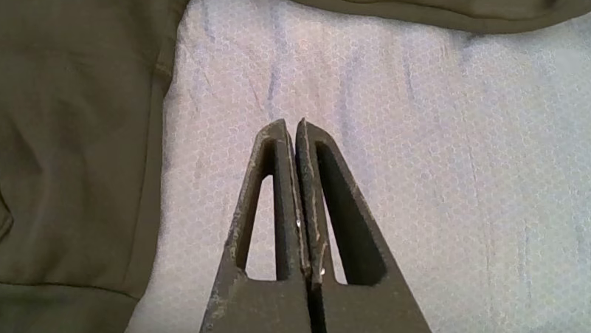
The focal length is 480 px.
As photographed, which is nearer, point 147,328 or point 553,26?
point 147,328

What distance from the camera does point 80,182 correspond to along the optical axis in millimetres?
357

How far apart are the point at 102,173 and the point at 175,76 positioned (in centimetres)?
11.1

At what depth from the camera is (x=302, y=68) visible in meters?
0.44

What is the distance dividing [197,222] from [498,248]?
243 millimetres

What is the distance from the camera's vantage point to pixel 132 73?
40.5cm

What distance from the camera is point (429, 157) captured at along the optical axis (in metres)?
0.42

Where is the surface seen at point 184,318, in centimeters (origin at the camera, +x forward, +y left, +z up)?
(36.1, 8.5, -11.6)

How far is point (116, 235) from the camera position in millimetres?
353

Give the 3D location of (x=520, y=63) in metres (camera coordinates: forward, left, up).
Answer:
(0.470, -0.213, 0.098)

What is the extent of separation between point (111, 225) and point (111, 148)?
0.212 feet

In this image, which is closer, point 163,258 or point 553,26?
point 163,258

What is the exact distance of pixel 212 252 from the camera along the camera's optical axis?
0.37m

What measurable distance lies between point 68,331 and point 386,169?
0.911ft

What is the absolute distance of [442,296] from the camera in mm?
384

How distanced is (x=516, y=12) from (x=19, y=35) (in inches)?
18.79

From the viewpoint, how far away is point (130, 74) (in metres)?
0.41

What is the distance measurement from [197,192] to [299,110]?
0.12 metres

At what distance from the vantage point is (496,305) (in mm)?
391

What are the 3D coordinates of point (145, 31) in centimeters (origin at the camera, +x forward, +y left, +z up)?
(42.9, 14.0, 12.6)
